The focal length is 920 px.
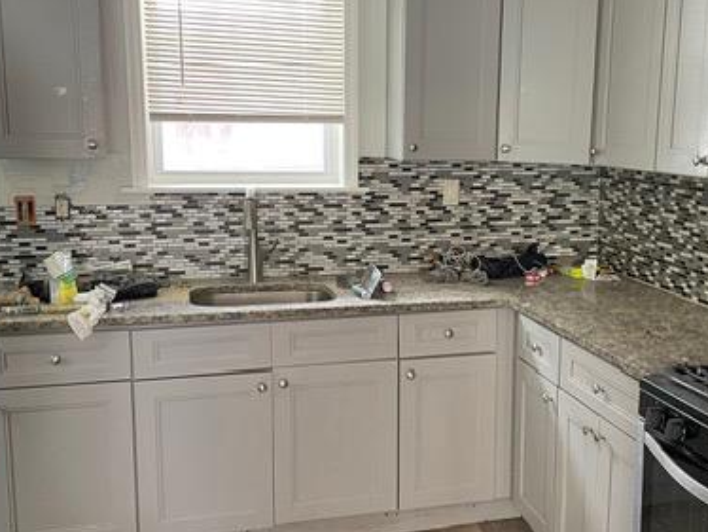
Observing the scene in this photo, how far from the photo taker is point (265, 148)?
3742 mm

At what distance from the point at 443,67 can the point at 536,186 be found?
28.2 inches

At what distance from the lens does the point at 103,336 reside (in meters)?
3.04

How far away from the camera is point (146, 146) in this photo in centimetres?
356

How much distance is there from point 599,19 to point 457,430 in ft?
5.22

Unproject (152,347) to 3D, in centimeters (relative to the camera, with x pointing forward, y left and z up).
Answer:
(309, 66, -27)

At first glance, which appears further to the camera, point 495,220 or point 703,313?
point 495,220

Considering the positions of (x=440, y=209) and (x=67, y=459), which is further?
(x=440, y=209)

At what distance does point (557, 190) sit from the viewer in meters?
3.90

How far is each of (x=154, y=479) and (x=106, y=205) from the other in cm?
106

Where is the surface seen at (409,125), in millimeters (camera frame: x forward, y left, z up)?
(3511, -215, 531)

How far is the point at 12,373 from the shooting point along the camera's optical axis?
118 inches

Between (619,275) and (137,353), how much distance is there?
1939mm

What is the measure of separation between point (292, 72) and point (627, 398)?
1.91 meters

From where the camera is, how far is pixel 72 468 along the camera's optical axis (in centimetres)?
309

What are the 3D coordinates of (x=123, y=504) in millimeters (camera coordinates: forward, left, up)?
(3140, 768, -802)

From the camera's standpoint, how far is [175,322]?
3082 millimetres

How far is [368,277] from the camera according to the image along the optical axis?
134 inches

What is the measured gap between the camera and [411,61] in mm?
3483

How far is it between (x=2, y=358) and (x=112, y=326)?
0.34 m
